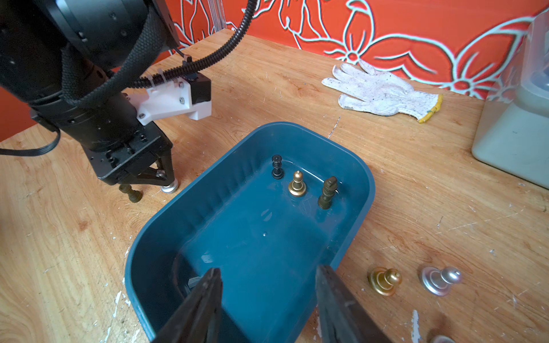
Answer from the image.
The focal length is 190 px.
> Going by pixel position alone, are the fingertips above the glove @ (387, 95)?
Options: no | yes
no
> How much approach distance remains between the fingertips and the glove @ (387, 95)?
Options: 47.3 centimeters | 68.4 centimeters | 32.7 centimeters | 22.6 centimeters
32.7 centimeters
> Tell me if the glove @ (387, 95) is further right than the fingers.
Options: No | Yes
Yes
